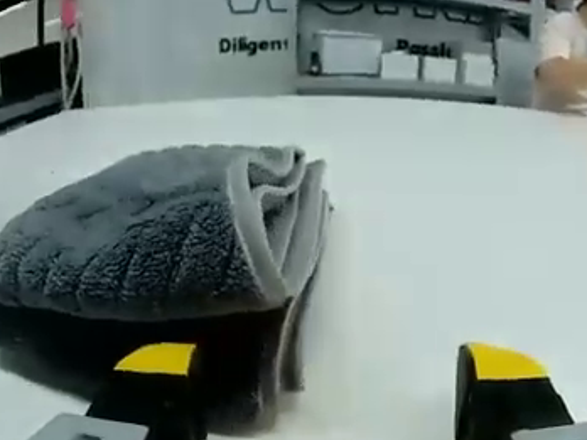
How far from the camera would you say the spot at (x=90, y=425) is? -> ~7.2 cm
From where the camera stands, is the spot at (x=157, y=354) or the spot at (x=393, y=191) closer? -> the spot at (x=157, y=354)
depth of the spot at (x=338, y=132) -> ~53.2 cm
